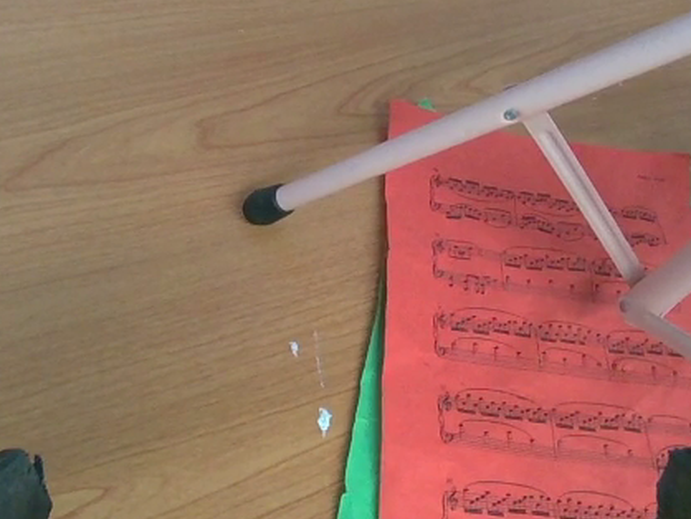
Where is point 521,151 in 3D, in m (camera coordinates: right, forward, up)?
(0.115, 0.422, 0.071)

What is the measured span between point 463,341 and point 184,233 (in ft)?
0.515

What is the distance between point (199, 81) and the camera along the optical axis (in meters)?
0.397

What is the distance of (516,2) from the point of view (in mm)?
517

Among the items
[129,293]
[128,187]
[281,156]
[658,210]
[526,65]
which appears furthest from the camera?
[526,65]

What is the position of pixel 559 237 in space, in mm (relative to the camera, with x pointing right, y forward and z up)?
(130, 394, 14)

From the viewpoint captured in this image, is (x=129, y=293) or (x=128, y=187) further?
(x=128, y=187)

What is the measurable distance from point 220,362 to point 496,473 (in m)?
0.141

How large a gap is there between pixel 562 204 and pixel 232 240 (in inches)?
8.20

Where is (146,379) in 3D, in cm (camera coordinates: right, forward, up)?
(-9.1, 29.6, -5.5)

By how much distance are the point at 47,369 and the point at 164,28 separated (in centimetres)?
23.5

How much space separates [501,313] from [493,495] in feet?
0.323

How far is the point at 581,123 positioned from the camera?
457mm

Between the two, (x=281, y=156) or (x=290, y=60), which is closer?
(x=281, y=156)

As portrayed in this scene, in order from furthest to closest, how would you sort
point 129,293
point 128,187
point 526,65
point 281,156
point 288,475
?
point 526,65, point 281,156, point 128,187, point 129,293, point 288,475

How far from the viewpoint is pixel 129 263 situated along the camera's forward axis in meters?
0.323

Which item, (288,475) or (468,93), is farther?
(468,93)

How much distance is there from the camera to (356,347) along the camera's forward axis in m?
0.328

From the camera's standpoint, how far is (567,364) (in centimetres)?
34.9

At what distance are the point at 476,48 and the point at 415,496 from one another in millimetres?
327

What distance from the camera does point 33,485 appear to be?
0.091m

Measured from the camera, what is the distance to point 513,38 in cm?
49.1

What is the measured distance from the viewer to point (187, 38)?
1.358 ft
